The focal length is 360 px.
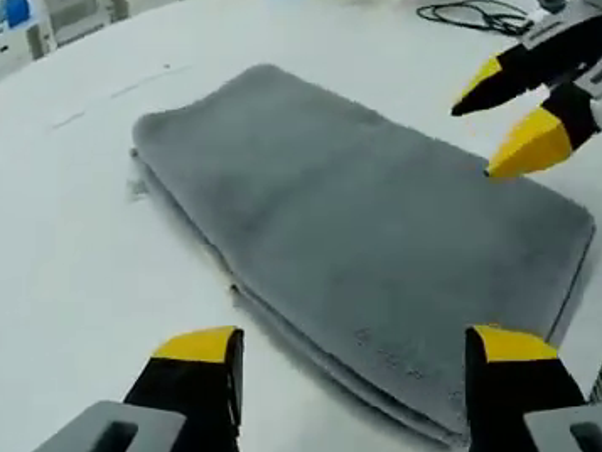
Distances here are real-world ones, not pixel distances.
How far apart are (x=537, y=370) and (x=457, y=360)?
76 mm

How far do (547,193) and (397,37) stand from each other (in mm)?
382

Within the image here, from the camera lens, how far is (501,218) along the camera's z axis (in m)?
0.201

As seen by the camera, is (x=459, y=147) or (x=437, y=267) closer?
(x=437, y=267)

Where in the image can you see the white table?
(27, 248)

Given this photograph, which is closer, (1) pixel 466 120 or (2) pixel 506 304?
(2) pixel 506 304

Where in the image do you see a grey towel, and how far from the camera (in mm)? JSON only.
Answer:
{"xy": [348, 206], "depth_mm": 234}

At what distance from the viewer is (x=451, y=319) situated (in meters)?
0.163

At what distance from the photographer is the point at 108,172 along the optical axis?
0.309m

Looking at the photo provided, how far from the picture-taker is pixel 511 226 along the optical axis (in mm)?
195

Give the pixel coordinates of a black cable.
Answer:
(474, 16)

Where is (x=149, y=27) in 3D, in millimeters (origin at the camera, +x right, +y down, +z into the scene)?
(-382, -438, 698)

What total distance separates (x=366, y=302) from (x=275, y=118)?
202 mm

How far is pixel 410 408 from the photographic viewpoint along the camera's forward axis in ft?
0.459

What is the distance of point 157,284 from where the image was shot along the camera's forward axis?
0.220 meters

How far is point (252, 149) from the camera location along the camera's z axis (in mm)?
289

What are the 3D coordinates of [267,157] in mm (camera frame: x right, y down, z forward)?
(-27, -53, 279)

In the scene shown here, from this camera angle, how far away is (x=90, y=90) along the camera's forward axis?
1.540 feet

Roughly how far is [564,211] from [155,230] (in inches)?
11.33

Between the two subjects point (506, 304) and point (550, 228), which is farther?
point (550, 228)
